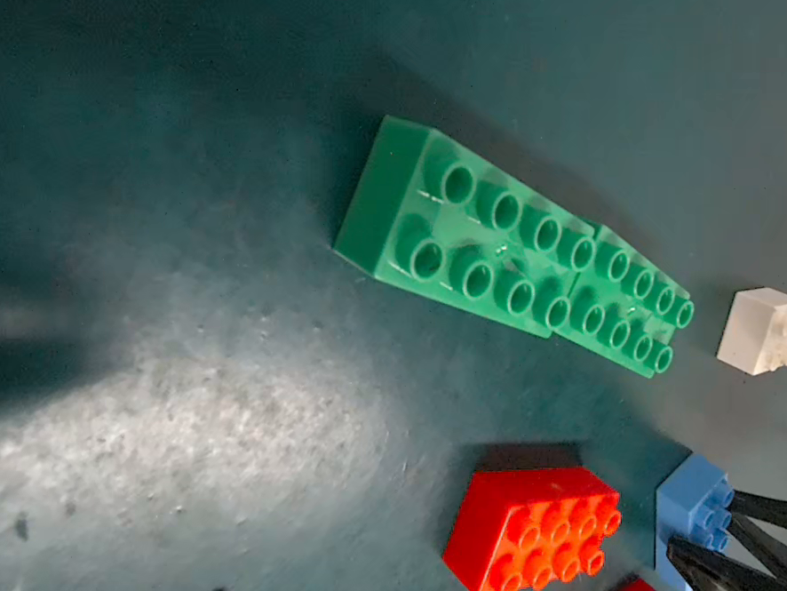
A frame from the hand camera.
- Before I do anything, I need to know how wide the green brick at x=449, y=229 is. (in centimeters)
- Close to 3.0 centimeters.
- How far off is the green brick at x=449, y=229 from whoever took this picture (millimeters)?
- Roughly 131 millimeters.
